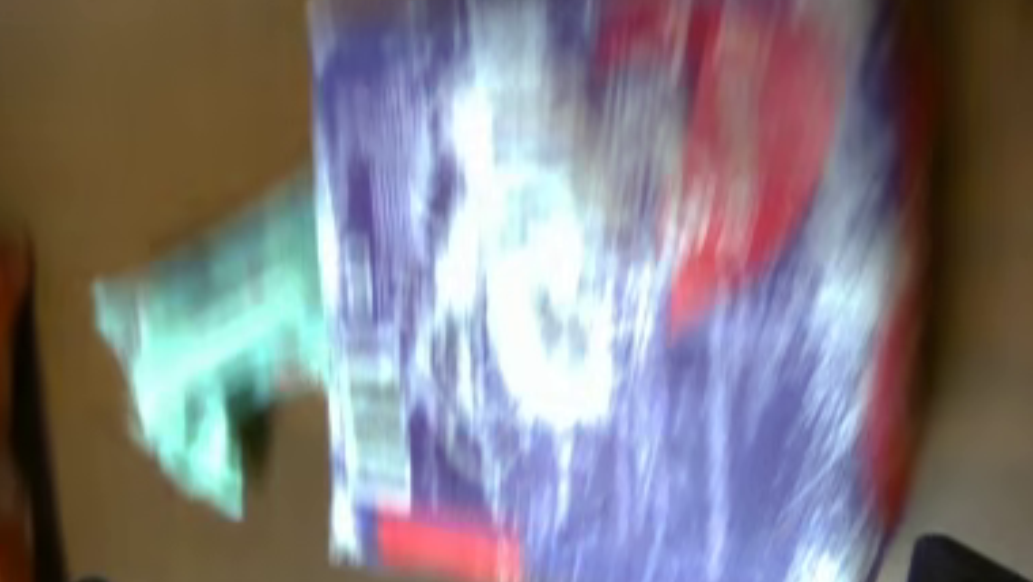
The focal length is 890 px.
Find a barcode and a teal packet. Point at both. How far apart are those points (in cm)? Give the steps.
Barcode: at (379, 460), depth ≈ 20.5 cm
Teal packet: at (210, 316), depth ≈ 25.6 cm
Gap in the image plane ≈ 6.5 cm
Depth gap = 25.6 - 20.5 = 5.1 cm
Distance = sqrt(gap in the image plane^2 + depth gap^2) = sqrt(6.5^2 + 5.1^2) = 8.3 cm
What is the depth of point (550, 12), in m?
0.17
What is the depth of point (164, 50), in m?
0.30
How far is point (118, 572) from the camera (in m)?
0.34
